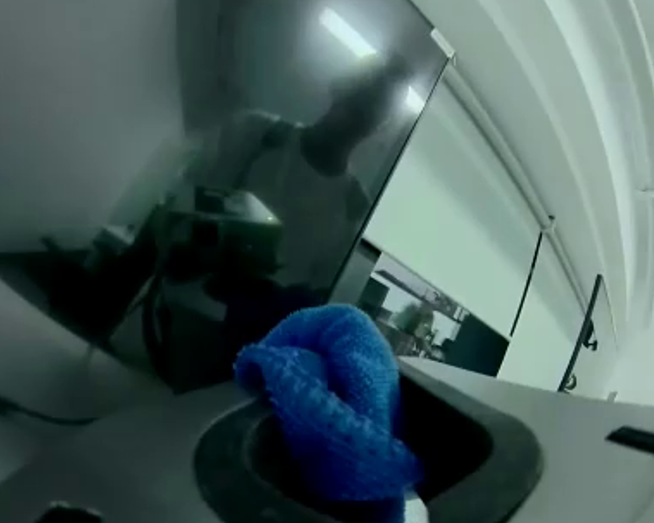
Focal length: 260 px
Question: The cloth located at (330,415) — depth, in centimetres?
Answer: 6.8 cm

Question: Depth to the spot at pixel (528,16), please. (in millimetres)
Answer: 432 mm

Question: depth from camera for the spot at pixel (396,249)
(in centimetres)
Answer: 62.1 cm

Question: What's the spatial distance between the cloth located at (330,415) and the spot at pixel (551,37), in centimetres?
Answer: 106.8 cm

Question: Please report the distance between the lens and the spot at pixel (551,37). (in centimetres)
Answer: 44.8 cm

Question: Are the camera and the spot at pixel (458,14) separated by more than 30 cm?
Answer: yes

